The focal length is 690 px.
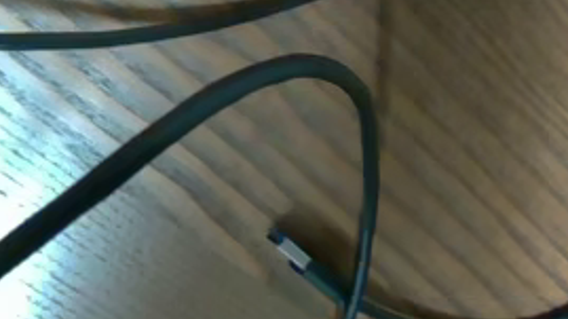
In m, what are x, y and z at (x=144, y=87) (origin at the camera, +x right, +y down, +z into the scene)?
(-0.042, -0.022, 0.205)

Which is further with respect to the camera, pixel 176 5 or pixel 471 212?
pixel 471 212

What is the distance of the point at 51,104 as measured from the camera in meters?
0.20

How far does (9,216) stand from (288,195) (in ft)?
0.29

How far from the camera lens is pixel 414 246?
241 millimetres

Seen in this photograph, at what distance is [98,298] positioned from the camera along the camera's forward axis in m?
0.23

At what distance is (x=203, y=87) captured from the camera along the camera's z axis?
0.21 meters

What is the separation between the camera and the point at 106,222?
21.8cm

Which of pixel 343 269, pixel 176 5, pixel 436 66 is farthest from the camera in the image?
pixel 343 269

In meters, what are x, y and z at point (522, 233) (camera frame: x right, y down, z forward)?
(0.086, 0.026, 0.247)

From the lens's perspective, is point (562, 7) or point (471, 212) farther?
point (471, 212)

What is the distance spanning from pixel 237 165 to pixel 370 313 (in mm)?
74

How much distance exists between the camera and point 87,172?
21.1 centimetres

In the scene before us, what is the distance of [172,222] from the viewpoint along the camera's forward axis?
22.2cm

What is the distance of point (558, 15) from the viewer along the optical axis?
220 millimetres

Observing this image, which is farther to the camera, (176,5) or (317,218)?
(317,218)

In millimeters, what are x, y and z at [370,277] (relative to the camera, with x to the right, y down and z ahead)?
(30, 41, 242)

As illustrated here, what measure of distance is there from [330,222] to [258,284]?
0.03 m

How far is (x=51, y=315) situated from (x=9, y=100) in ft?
0.24

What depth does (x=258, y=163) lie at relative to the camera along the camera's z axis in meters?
0.22

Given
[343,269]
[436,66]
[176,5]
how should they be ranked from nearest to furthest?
1. [176,5]
2. [436,66]
3. [343,269]

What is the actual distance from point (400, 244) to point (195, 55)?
96 millimetres

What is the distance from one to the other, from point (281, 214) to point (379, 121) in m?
0.04
